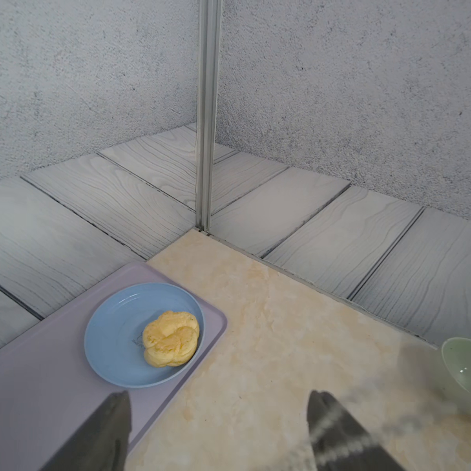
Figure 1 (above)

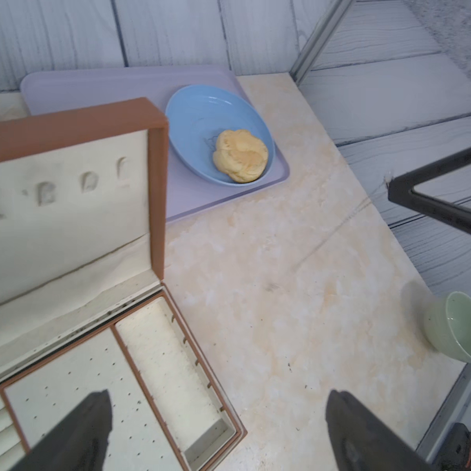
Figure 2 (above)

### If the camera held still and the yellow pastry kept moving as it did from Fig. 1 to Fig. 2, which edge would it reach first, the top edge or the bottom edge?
the top edge

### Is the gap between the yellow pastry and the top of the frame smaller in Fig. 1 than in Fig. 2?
no

